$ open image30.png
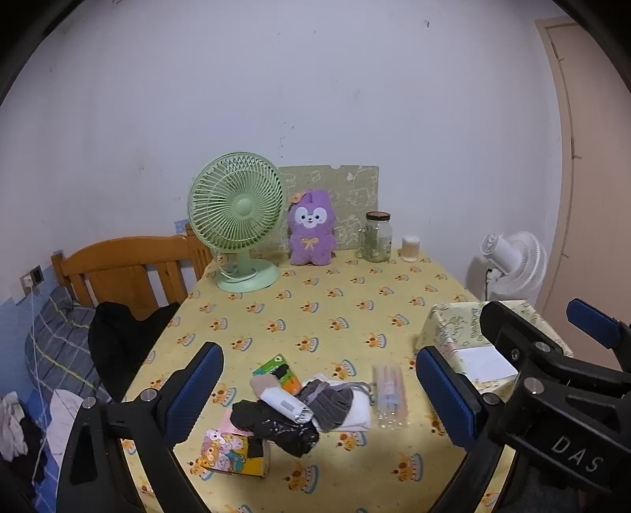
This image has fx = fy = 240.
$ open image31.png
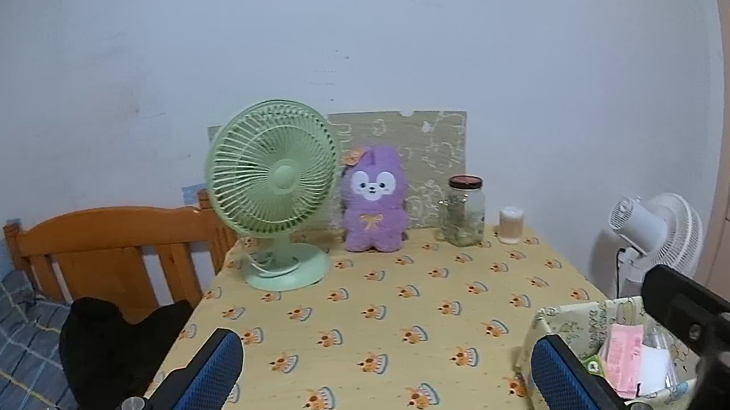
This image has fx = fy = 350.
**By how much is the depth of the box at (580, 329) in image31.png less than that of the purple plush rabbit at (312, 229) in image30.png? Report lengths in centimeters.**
31.9 centimeters

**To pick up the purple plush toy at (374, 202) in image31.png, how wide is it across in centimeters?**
13.1 centimeters

